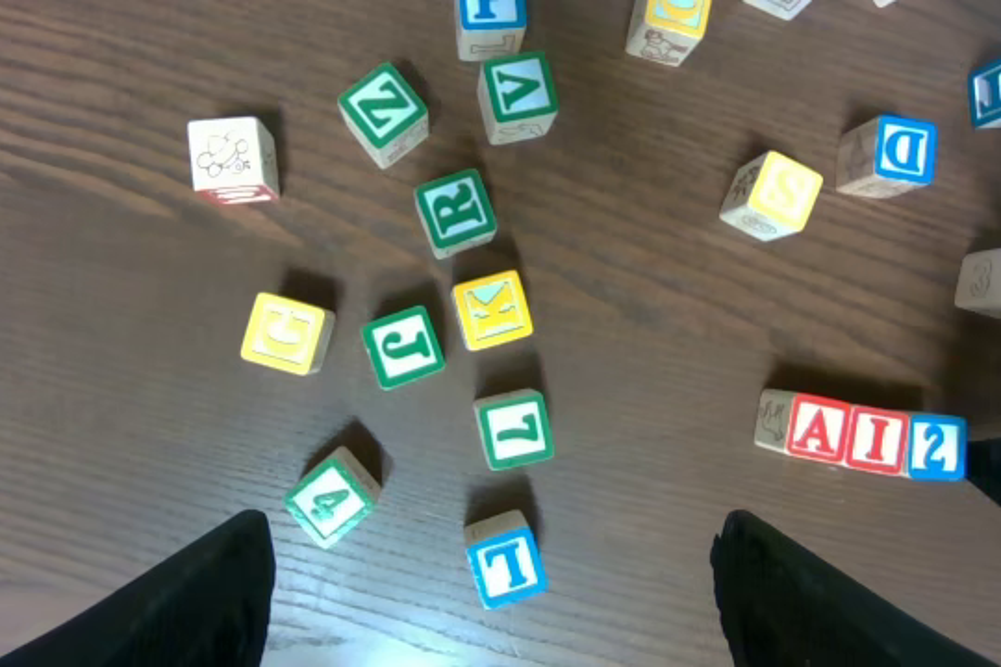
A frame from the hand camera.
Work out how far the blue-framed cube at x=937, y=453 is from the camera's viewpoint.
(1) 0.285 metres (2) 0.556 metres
(1)
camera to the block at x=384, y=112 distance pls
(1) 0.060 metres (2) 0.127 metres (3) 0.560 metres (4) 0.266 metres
(4)
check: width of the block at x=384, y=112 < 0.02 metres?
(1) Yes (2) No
(2)
